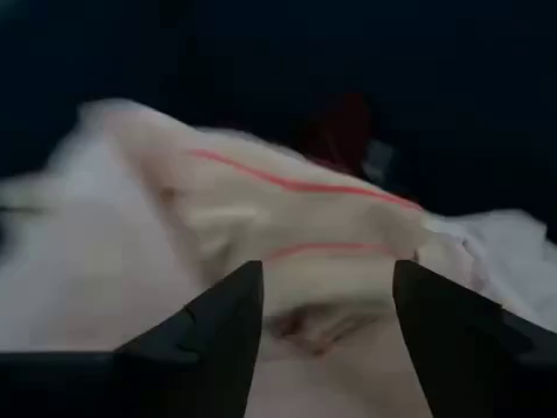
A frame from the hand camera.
<question>What's the distance to point (x=173, y=321) from the camera position?</question>
<answer>About 2.7 inches</answer>
<question>What's the distance to point (x=66, y=127) from the camera position?</question>
<answer>About 8.3 inches</answer>
<question>What's the distance to point (x=146, y=31) from the camera position?</question>
<answer>About 9.1 inches</answer>
